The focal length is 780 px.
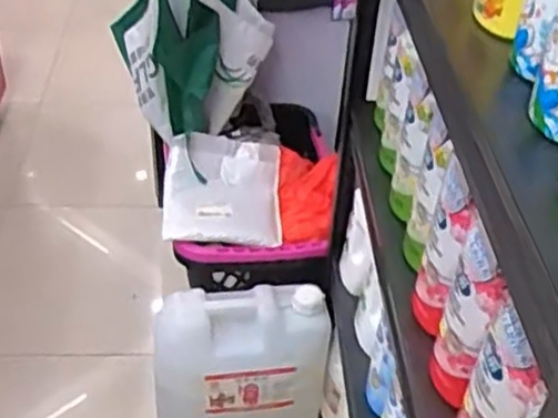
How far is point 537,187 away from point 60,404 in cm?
184.2

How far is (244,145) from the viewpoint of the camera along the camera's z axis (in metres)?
1.898

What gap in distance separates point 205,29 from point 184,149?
0.917 ft

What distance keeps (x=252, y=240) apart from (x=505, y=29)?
923mm

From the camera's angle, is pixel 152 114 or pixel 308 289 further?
pixel 152 114

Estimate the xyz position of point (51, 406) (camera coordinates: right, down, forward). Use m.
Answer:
(-0.637, 0.553, 2.156)

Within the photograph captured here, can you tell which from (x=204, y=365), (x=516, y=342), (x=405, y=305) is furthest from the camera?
(x=204, y=365)

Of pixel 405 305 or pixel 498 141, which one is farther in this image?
pixel 405 305

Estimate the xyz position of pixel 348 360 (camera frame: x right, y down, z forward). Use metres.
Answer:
(0.131, 0.286, 1.452)

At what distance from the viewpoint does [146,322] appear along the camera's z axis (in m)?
2.189

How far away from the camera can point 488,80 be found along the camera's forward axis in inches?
32.44

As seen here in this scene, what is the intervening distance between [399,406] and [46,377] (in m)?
1.365

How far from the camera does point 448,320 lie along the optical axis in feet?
2.693

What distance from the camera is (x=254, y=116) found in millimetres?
2076

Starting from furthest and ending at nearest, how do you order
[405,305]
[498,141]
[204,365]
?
1. [204,365]
2. [405,305]
3. [498,141]

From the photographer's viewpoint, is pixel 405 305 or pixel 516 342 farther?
pixel 405 305

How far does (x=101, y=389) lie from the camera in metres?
2.152

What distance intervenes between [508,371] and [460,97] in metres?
0.337

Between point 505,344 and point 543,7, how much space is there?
0.298 m

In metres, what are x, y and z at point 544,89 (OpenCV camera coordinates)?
(0.220, -0.099, 0.654)

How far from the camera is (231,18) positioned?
184.1 cm

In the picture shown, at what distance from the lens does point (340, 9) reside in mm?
1664

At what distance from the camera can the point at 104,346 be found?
2.139m
